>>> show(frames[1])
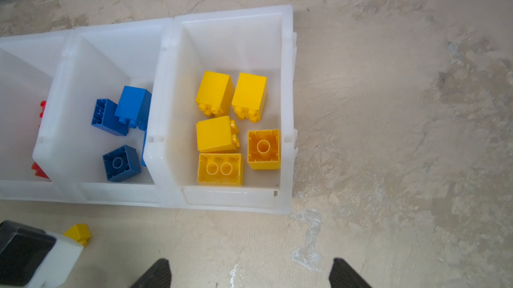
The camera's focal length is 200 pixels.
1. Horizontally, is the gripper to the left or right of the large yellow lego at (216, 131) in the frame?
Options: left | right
right
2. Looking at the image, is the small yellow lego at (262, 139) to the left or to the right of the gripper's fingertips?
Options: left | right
right
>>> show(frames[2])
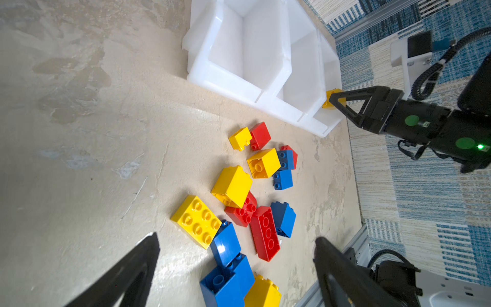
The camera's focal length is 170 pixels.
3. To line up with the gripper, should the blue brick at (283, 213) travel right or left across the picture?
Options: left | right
left
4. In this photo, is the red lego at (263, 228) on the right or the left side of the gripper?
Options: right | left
right
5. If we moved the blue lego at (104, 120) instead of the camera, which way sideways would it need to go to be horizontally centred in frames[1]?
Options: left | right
right
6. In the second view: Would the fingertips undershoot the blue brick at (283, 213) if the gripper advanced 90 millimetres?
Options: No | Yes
Yes
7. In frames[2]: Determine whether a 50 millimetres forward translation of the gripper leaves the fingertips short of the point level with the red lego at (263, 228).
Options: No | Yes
Yes
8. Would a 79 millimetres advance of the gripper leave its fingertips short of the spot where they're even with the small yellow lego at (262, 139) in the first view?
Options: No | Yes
Yes
